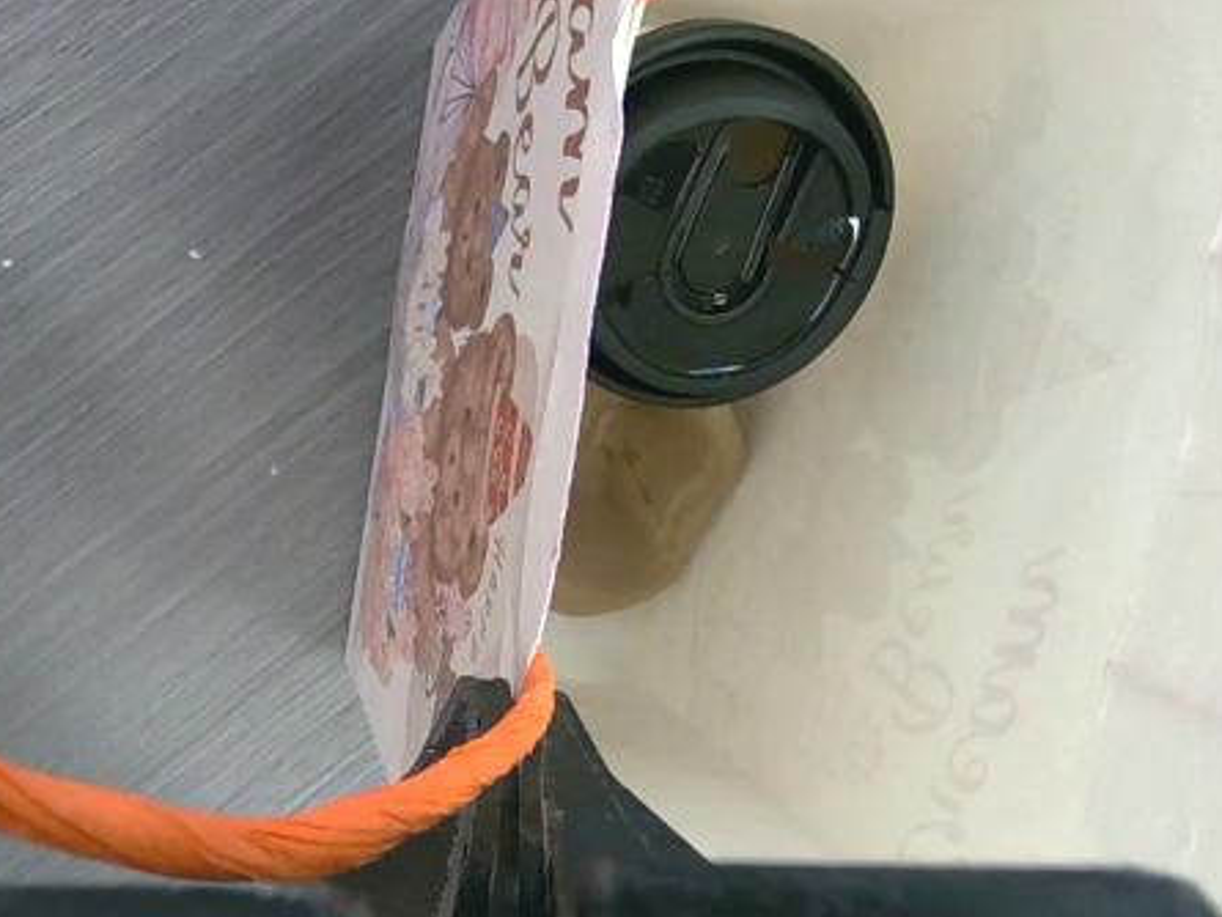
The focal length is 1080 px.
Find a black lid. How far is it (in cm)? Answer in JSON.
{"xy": [759, 174], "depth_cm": 25.0}
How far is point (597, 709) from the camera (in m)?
0.374
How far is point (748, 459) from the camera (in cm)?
35.7
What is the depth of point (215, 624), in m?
0.367
